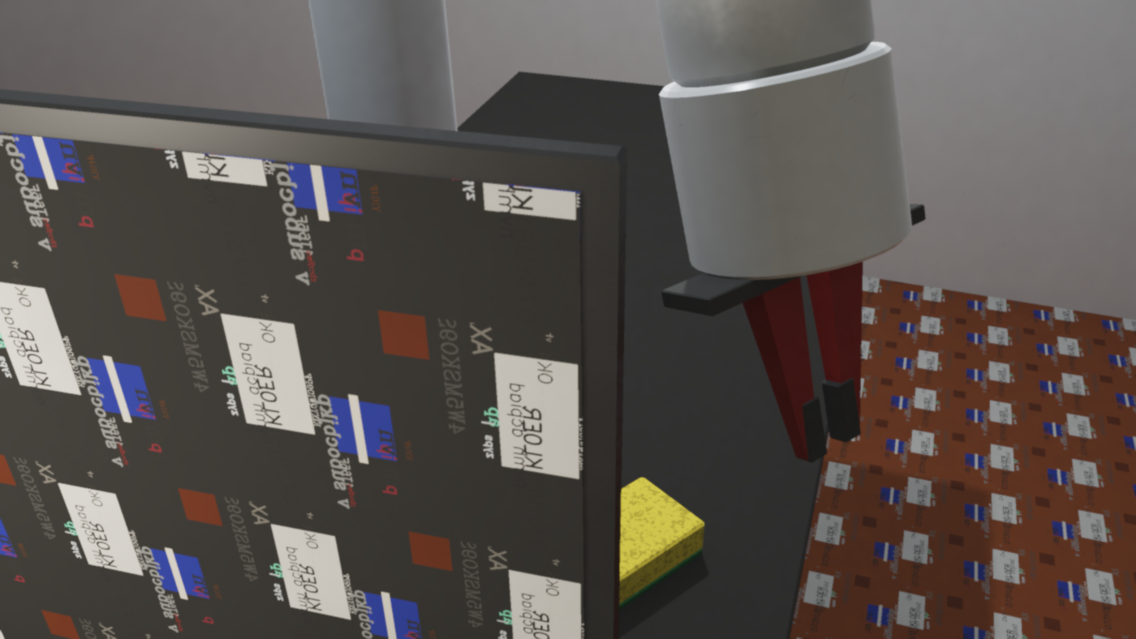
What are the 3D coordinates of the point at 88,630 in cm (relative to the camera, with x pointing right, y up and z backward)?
(-18.1, -11.8, -38.4)

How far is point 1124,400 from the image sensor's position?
96.84 inches

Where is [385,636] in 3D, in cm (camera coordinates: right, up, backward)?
(-6.1, -10.5, -33.8)

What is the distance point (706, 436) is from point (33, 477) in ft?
2.085

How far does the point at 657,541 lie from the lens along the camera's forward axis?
0.747 meters

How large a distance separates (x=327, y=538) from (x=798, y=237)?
0.173 metres

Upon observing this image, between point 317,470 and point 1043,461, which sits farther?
point 1043,461

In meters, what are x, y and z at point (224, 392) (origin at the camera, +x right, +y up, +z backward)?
(-0.100, -0.021, -0.295)

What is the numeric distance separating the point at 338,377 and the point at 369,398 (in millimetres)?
10

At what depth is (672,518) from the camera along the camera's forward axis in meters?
0.767

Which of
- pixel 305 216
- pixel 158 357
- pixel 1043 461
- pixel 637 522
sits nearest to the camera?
pixel 305 216

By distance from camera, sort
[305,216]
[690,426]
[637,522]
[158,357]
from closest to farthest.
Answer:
1. [305,216]
2. [158,357]
3. [637,522]
4. [690,426]

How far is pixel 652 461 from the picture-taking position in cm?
87.2

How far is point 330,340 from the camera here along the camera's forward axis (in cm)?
27.4

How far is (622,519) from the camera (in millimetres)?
767

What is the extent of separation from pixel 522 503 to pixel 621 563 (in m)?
0.461

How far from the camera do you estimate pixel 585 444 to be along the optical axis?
271 mm

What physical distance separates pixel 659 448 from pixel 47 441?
0.615 m

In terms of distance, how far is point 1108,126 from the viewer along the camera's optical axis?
2.526 meters

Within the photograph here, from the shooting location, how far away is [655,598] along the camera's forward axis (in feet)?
2.445

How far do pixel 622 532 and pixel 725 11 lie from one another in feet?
1.715

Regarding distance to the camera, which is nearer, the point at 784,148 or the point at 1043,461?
the point at 784,148

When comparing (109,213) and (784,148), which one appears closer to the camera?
(109,213)
